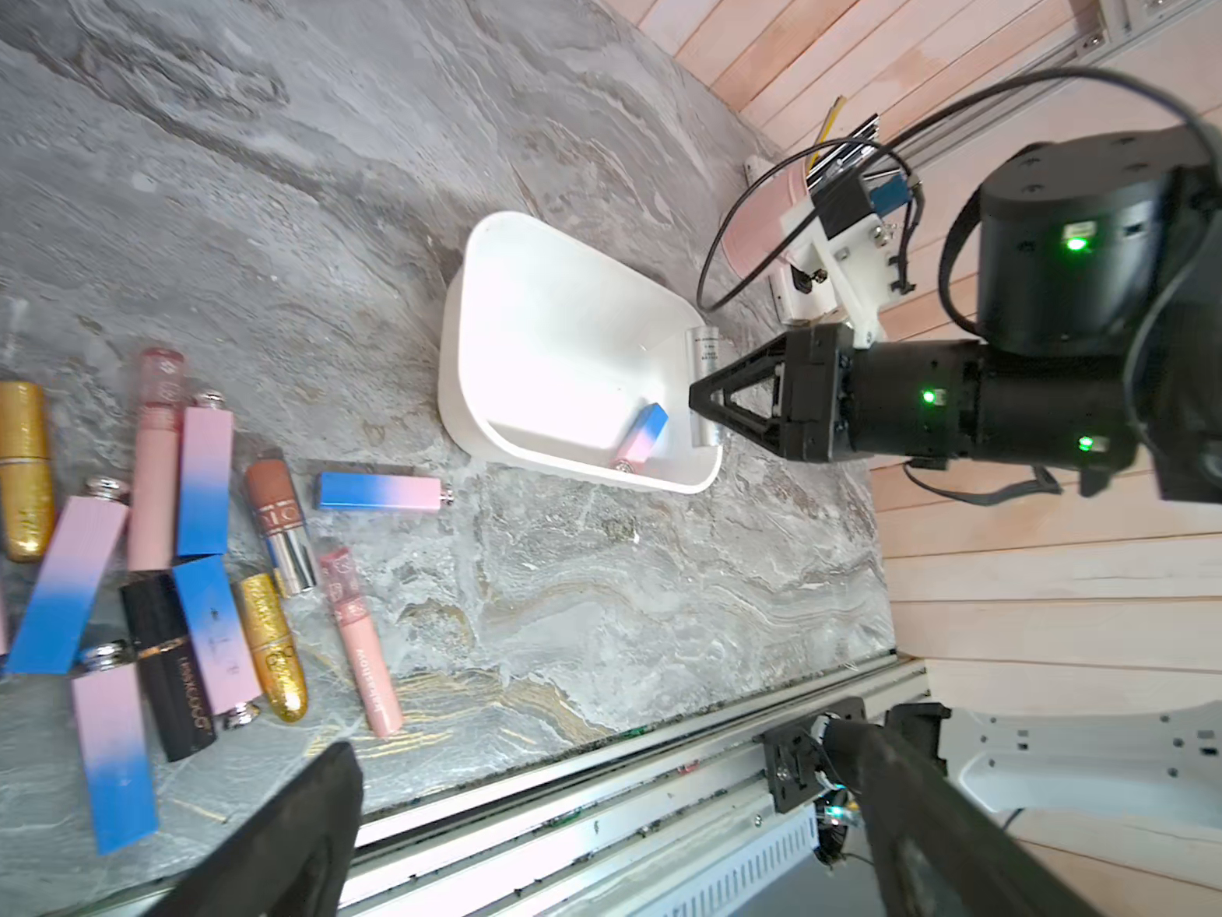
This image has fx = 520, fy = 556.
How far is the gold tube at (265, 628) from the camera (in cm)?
24.8
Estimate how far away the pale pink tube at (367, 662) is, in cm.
27.4
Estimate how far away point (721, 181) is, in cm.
64.8
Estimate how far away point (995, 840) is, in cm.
6.7
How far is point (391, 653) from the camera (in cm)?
31.5
